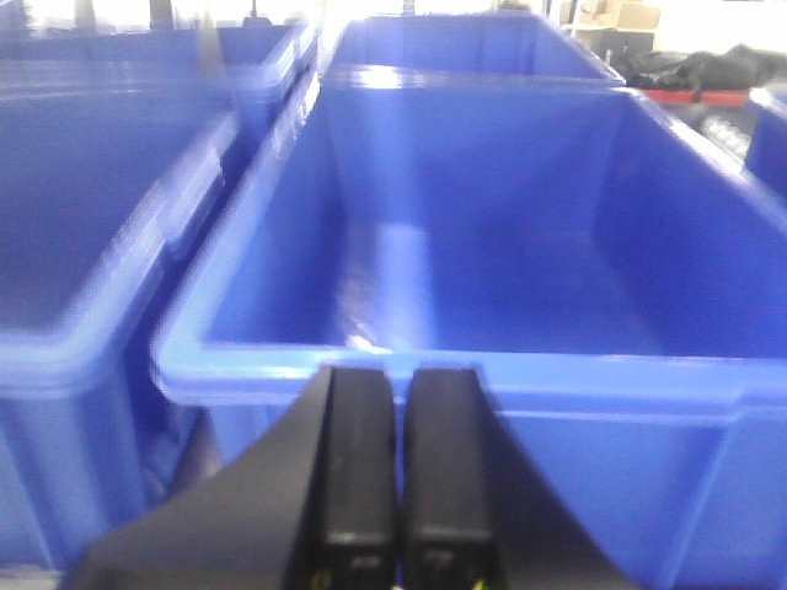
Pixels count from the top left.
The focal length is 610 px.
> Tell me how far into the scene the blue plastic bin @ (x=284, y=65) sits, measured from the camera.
~590 millimetres
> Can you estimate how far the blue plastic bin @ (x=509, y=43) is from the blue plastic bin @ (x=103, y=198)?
~742 millimetres
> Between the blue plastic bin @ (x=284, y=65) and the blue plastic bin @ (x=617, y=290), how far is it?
~393 millimetres
